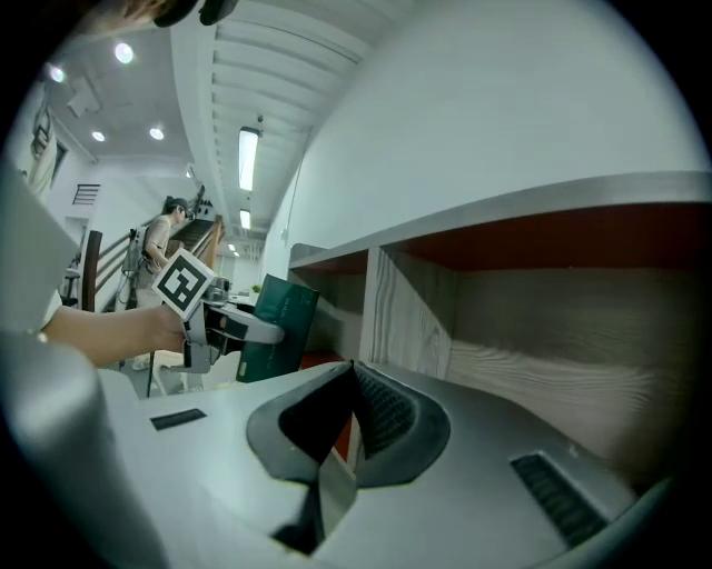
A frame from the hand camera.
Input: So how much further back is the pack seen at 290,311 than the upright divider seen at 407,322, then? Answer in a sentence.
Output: The pack seen at 290,311 is farther from the camera than the upright divider seen at 407,322 by 79 mm.
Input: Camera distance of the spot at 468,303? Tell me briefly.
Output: The depth of the spot at 468,303 is 179 mm.
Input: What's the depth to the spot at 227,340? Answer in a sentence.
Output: The distance between the lens and the spot at 227,340 is 201 mm.
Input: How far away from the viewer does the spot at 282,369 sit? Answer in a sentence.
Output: As far as I can tell, the spot at 282,369 is 203 mm from the camera.
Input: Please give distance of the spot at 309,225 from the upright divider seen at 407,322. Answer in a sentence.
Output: Measured point to point, the spot at 309,225 and the upright divider seen at 407,322 are 788 mm apart.
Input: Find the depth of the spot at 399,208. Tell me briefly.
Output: The spot at 399,208 sits 308 mm from the camera.
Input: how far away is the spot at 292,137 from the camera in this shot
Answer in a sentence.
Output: The picture puts the spot at 292,137 at a depth of 1491 mm.
